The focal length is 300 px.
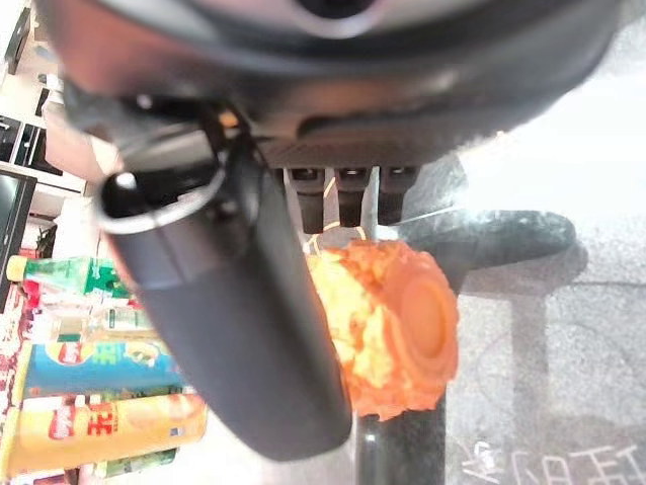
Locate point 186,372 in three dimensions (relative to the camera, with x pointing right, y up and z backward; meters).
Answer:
(-0.032, -0.030, -0.069)

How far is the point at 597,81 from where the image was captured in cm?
16.7

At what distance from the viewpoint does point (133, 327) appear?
17.22 inches

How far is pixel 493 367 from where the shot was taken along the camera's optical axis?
17.6 cm

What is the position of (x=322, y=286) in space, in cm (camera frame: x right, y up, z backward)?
(-0.1, -1.9, -13.5)

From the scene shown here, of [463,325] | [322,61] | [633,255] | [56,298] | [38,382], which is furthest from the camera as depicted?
[56,298]

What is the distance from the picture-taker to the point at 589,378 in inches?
5.69

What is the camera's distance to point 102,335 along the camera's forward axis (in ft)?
1.351

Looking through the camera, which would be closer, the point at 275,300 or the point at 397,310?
the point at 275,300

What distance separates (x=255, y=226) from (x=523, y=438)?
18.7 centimetres

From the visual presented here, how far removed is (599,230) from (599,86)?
0.079m

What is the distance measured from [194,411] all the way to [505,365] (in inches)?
14.81

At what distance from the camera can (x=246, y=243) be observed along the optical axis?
58 millimetres

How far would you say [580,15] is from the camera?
45mm

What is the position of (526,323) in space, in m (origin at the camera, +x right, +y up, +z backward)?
(0.112, -0.045, -0.168)

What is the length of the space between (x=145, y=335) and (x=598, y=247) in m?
0.504

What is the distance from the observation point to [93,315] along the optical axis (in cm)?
42.6

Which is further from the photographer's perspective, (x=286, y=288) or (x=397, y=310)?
(x=397, y=310)

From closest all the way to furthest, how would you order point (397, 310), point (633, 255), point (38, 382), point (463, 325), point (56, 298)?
point (397, 310) < point (633, 255) < point (463, 325) < point (38, 382) < point (56, 298)

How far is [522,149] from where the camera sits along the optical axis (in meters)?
0.189

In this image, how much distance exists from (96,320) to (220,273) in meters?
0.486

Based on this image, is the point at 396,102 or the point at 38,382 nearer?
the point at 396,102

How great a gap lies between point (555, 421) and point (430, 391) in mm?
88
